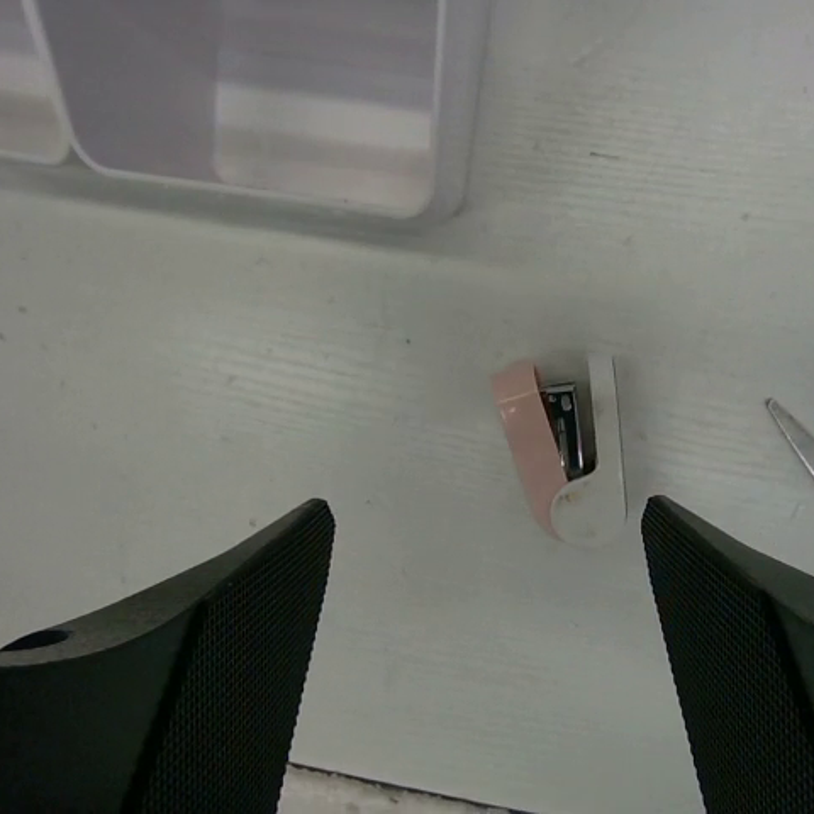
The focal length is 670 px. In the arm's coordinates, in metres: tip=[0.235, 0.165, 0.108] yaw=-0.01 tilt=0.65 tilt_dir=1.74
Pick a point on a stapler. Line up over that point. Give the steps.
Stapler: pixel (560, 446)
Spot straight below the gripper: (520, 417)
Gap right in the picture ≈ 0.013 m
Gap up in the picture ≈ -0.010 m
Picture right, in the arm's axes = (cos(yaw), sin(yaw)) = (cos(-0.01), sin(-0.01)) = (1.000, -0.010)
Picture up, in the arm's axes = (-sin(yaw), cos(yaw)) = (0.010, 1.000)
Move = gap right * picture right + gap up * picture up = 0.013 * (1.000, -0.010) + (-0.010) * (0.010, 1.000) = (0.013, -0.010) m
Target = tip + move = (0.235, 0.165) + (0.013, -0.010) = (0.248, 0.155) m
Distance to move = sqrt(0.013^2 + (-0.010)^2) = 0.016 m
Lined up before the move (within 0.02 m)? 0.016 < 0.02, so yes
